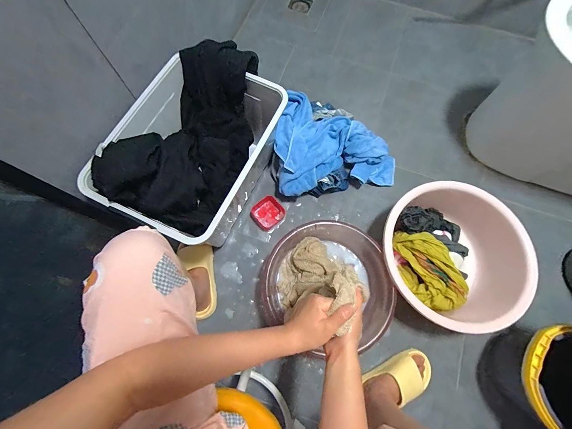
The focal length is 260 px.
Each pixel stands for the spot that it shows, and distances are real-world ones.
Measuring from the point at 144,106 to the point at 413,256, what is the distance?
821 mm

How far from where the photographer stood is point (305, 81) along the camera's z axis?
3.208ft

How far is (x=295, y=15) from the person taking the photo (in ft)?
3.479

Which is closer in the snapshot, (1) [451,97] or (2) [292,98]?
(2) [292,98]

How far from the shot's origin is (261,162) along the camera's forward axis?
2.660ft

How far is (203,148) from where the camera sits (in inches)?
25.46

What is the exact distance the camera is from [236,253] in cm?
80.3

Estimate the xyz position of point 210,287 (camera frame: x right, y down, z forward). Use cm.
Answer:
(-21.4, 20.7, 74.9)

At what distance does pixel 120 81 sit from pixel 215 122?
21.5 centimetres

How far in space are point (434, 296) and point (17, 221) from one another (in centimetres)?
100.3

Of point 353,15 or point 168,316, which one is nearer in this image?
point 168,316

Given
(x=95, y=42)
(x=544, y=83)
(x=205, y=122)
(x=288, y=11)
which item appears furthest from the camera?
(x=288, y=11)

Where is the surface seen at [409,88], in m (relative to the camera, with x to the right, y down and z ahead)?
(0.468, -0.478, 0.990)

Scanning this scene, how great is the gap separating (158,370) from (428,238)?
71.4cm

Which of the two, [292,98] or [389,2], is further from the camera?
[389,2]

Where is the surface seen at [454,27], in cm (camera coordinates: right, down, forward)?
(66.5, -74.1, 102.9)

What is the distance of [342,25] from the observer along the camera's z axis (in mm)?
1040

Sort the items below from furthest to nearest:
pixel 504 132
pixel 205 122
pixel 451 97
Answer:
pixel 451 97 → pixel 504 132 → pixel 205 122

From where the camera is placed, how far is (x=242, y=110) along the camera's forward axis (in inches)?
27.83

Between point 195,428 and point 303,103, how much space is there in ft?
2.764

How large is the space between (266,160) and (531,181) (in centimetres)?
88.5

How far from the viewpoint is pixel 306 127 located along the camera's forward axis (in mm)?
816

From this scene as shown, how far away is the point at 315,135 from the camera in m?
0.808
